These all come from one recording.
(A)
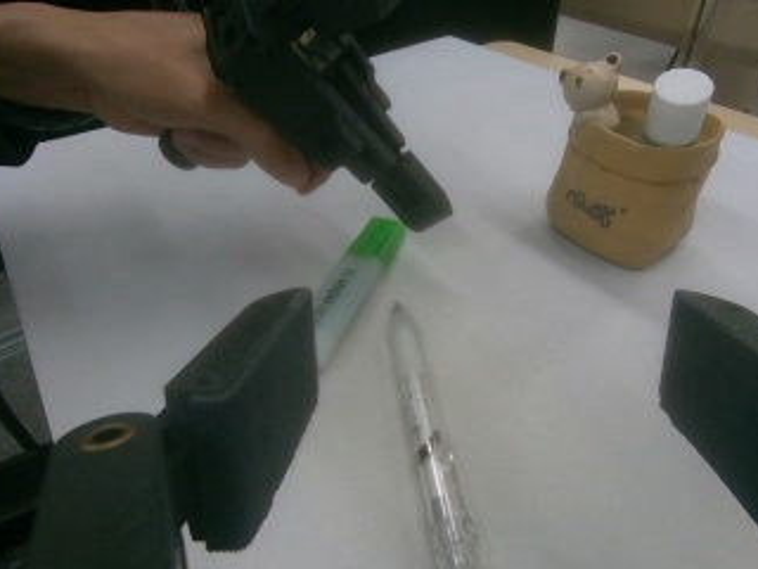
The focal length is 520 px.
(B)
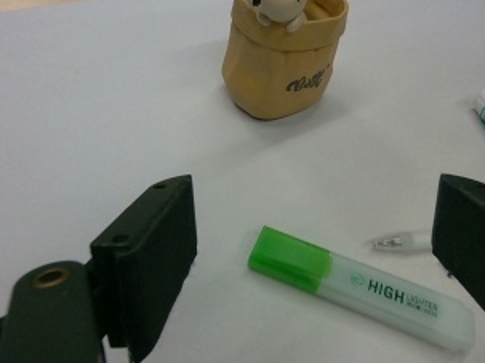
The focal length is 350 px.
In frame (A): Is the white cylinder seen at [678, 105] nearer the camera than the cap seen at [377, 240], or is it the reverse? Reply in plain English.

Looking at the white cylinder seen at [678, 105] and the cap seen at [377, 240], the camera sits closer to the white cylinder.

